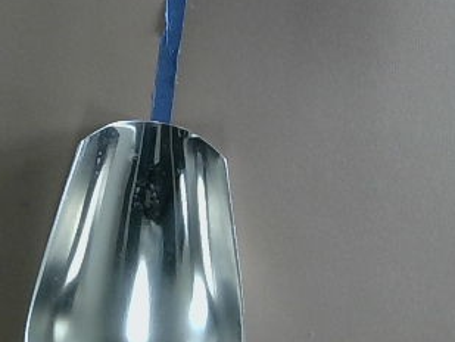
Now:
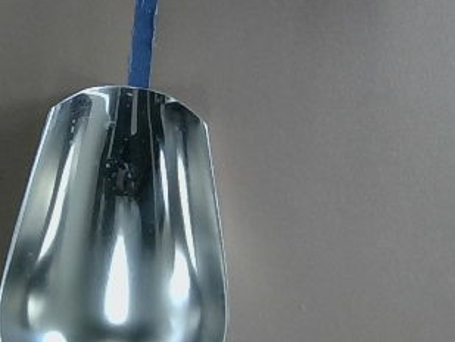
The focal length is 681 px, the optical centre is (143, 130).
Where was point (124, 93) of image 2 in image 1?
[148, 127]
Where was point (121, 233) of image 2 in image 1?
[143, 259]
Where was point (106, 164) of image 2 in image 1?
[131, 194]
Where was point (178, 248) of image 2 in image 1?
[197, 276]
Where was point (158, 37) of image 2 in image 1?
[180, 75]
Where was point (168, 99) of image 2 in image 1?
[190, 134]
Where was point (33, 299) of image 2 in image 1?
[58, 323]
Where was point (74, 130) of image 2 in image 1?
[100, 161]
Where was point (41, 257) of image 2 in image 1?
[68, 282]
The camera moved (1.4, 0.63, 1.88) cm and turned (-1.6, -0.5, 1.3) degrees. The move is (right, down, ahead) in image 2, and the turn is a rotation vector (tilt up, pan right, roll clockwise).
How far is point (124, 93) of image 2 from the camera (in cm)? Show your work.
Match in image 1: (148, 127)
Lens distortion: small
Without the rotation = (148, 127) rotated by (1.6, 0.5, -1.3) degrees = (154, 108)
Disparity in x = 154 - 124 = 30 px
Pixels from centre = 154 - 143 = 11 px
Depth = (focal length × move right - pixels from centre × move ahead) / disparity = (681 × 1.4 - 11 × 1.88) / 30 = (953.4 - 20.68) / 30 = 932.72 / 30 = 31.1 cm
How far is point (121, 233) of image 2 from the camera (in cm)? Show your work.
Match in image 1: (143, 259)
Lens distortion: small
Without the rotation = (143, 259) rotated by (1.6, 0.5, -1.3) degrees = (152, 239)
Disparity in x = 152 - 121 = 31 px
Pixels from centre = 152 - 143 = 9 px
Depth = (focal length × move right - pixels from centre × move ahead) / disparity = (681 × 1.4 - 9 × 1.88) / 31 = (953.4 - 16.92) / 31 = 936.48 / 31 = 30.2 cm
